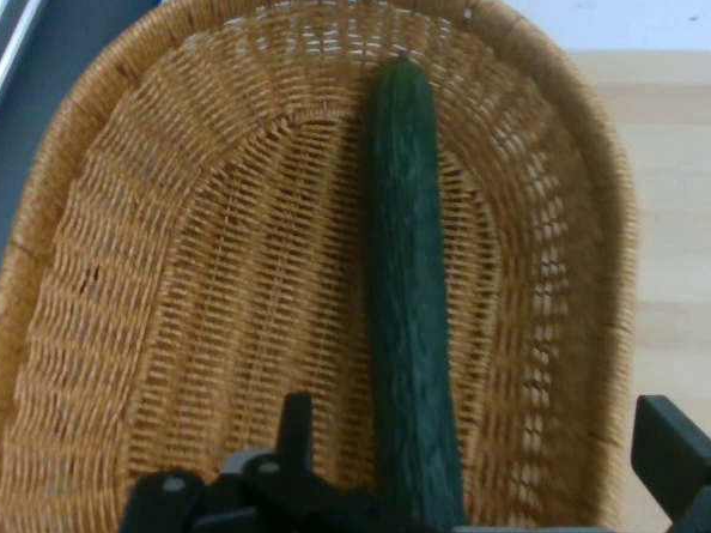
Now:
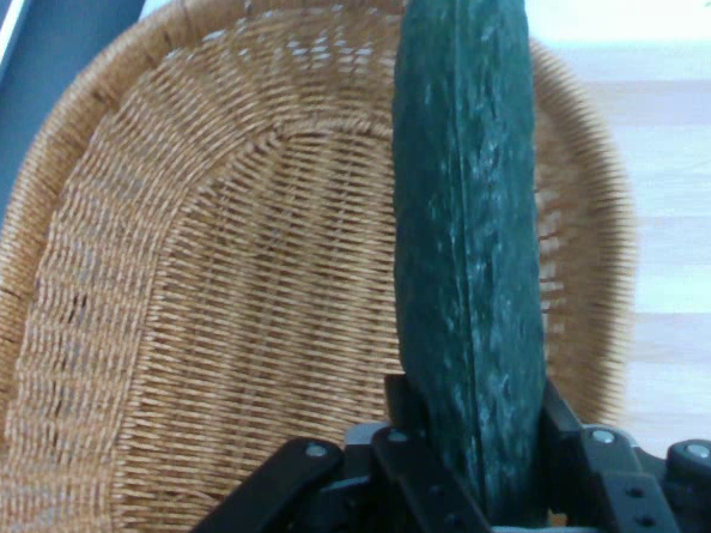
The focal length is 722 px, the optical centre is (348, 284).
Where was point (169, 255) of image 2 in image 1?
[180, 233]
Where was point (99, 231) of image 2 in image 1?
[114, 205]
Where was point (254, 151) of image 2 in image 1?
[266, 136]
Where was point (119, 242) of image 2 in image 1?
[132, 218]
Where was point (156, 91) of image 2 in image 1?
[176, 72]
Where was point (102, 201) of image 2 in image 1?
[118, 176]
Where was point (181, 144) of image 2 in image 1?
[196, 126]
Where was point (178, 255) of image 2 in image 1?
[190, 233]
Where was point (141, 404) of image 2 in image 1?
[149, 377]
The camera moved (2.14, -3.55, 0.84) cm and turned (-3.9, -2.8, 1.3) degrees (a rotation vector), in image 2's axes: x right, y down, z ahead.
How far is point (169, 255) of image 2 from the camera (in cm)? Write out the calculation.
In image 1: (180, 233)
Lens distortion: small
With the camera's turn undone = (180, 233) rotated by (3.9, 2.8, -1.3) degrees = (214, 187)
Disparity in y = 187 - 255 = -68 px
Pixels from centre = 187 - 284 = -97 px
Depth = (focal length * move down - pixels from centre * move ahead) / disparity = (722 * (-3.55) - (-97) * 0.84) / (-68) = (-2563.1 - (-81.48)) / (-68) = -2481.62 / (-68) = 36.5 cm
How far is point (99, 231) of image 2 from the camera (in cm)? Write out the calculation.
In image 1: (114, 205)
Lens distortion: small
With the camera's turn undone = (114, 205) rotated by (3.9, 2.8, -1.3) degrees = (148, 161)
Disparity in y = 161 - 231 = -70 px
Pixels from centre = 161 - 284 = -123 px
Depth = (focal length * move down - pixels from centre * move ahead) / disparity = (722 * (-3.55) - (-123) * 0.84) / (-70) = (-2563.1 - (-103.32)) / (-70) = -2459.78 / (-70) = 35.1 cm
